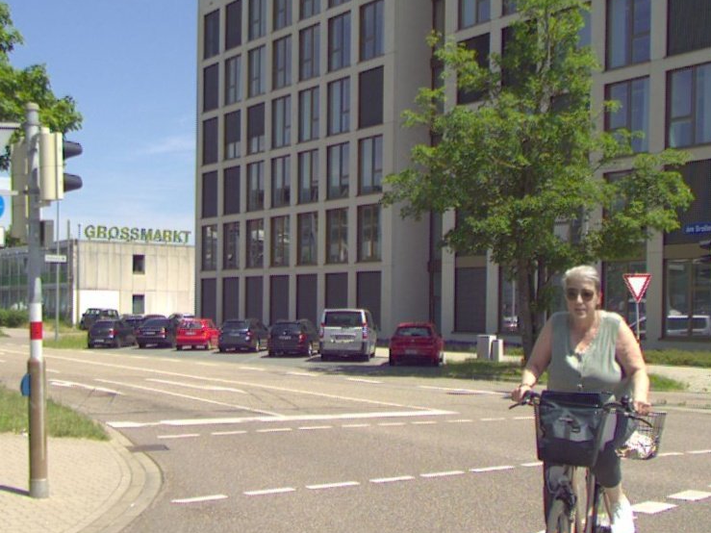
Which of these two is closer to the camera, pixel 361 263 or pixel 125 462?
pixel 125 462

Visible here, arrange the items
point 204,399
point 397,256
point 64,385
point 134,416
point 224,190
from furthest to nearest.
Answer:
1. point 224,190
2. point 397,256
3. point 64,385
4. point 204,399
5. point 134,416

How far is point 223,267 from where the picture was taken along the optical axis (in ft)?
206

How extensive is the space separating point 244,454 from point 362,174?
4318 cm

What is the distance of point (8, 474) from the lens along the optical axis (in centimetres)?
868

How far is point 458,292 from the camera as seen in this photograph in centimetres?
4739

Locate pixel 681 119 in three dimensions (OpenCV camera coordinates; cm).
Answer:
(1253, -546, 4051)

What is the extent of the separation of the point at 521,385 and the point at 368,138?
48774 mm

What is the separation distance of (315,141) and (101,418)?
4325 cm

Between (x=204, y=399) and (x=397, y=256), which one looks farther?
(x=397, y=256)

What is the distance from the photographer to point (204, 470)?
9.37m

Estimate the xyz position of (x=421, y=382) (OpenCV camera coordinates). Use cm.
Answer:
(164, 288, 2510)

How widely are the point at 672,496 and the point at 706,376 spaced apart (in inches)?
831

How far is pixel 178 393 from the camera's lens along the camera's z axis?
18.2 meters

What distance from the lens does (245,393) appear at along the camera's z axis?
19.1 meters

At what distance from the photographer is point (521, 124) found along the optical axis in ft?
90.0

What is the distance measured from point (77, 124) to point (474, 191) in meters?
14.2

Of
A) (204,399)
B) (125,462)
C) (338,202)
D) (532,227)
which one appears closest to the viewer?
(125,462)

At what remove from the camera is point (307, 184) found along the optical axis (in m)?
57.0

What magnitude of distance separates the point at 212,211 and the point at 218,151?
3.92 m

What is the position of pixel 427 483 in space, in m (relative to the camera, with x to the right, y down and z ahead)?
(0.64, 1.93, 8.93)

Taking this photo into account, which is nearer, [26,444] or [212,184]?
[26,444]

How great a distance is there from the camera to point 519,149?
97.2ft
